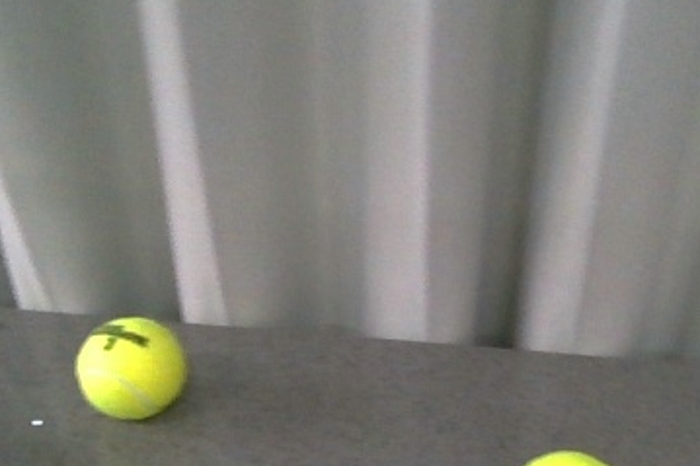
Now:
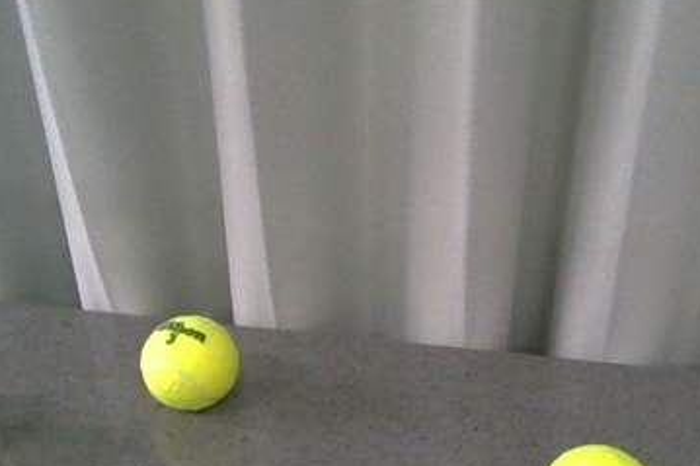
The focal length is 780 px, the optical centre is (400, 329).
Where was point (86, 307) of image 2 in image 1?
[23, 306]
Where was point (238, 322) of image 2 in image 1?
[187, 319]
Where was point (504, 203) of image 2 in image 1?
[465, 190]
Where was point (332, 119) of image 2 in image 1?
[280, 102]
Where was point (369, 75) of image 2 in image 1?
[318, 53]
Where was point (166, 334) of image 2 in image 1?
[104, 339]
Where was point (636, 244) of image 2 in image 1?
[605, 231]
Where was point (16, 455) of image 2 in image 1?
out of view
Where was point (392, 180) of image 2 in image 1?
[347, 166]
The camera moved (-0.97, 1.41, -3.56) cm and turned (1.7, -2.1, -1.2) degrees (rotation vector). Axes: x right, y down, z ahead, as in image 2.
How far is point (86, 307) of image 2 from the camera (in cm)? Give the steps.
Same point in image 1: (23, 306)
Lens distortion: small
Without the rotation = (23, 306) rotated by (-1.7, 2.1, 1.2) degrees = (58, 322)
Disparity in x = 58 - 86 = -28 px
Pixels from centre = 58 - 400 = -342 px
Depth = (focal length * move right - pixels from centre * move ahead) / disparity = (780 * (-0.97) - (-342) * (-3.56)) / (-28) = (-756.6 - 1217.52) / (-28) = -1974.12 / (-28) = 70.5 cm
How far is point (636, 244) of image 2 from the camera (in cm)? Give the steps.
Same point in image 1: (605, 231)
Lens distortion: small
Without the rotation = (605, 231) rotated by (-1.7, 2.1, 1.2) degrees = (637, 258)
Disparity in y = 258 - 244 = 14 px
Pixels from centre = 258 - 329 = -71 px
Depth = (focal length * move down - pixels from centre * move ahead) / disparity = (780 * 1.41 - (-71) * (-3.56)) / 14 = (1099.8 - 252.76) / 14 = 847.04 / 14 = 60.5 cm
